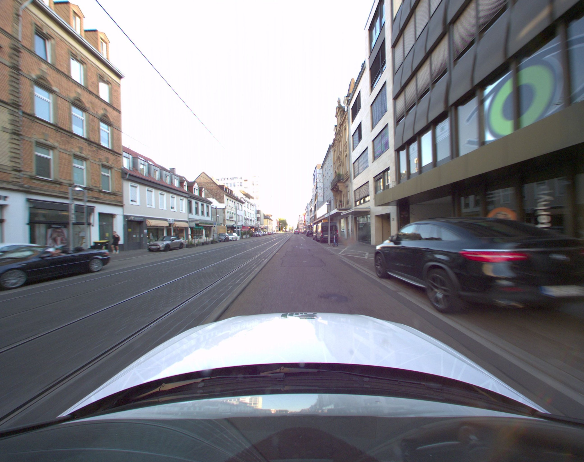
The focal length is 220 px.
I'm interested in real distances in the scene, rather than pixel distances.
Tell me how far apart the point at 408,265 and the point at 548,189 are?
15.9ft

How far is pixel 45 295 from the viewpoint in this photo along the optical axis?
5455 mm

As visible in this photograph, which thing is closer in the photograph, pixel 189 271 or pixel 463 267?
pixel 463 267

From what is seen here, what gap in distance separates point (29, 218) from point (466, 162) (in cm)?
2266

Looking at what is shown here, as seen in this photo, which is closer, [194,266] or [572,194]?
[572,194]

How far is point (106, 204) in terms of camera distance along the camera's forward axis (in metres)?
18.7

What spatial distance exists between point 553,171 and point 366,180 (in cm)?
1534

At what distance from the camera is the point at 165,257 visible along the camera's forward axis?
49.8ft

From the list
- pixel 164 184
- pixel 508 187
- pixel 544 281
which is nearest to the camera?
pixel 544 281

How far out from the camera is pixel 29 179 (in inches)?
528

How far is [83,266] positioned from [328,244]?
18259 mm

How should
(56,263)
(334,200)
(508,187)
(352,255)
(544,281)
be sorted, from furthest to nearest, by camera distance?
(334,200), (352,255), (56,263), (508,187), (544,281)

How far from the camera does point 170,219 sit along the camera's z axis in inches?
1088

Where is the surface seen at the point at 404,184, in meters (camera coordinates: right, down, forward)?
(5.27, -2.14, 10.60)

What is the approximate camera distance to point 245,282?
628 centimetres

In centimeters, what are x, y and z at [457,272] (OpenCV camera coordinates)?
(253, 66, 344)

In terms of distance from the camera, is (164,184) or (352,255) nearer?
(352,255)

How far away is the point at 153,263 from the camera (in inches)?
436

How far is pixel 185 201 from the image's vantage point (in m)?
32.5

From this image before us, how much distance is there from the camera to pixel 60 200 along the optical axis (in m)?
15.1

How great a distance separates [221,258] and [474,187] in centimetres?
1218

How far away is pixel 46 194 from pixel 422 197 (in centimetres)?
2448

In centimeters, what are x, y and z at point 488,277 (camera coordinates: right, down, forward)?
(277, 68, 314)
